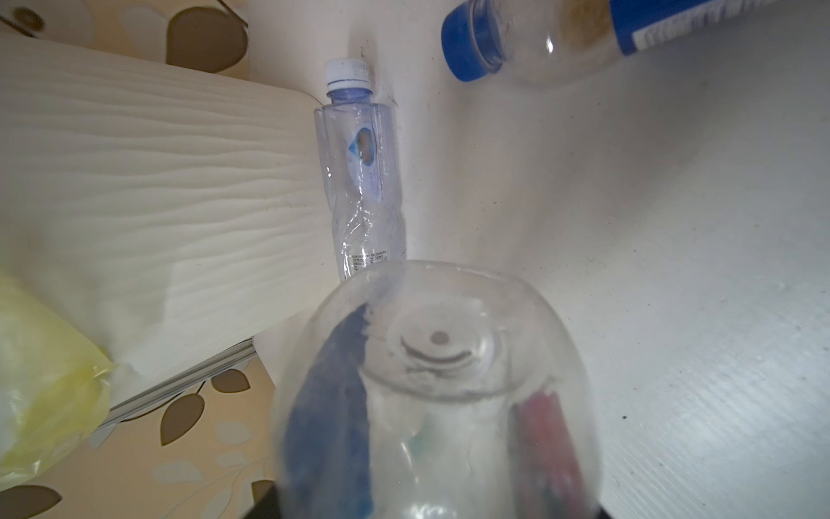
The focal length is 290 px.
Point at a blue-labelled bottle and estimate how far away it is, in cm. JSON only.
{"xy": [355, 130], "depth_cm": 20.6}
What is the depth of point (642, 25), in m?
0.101
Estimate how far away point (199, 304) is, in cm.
19.2
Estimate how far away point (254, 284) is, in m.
0.221
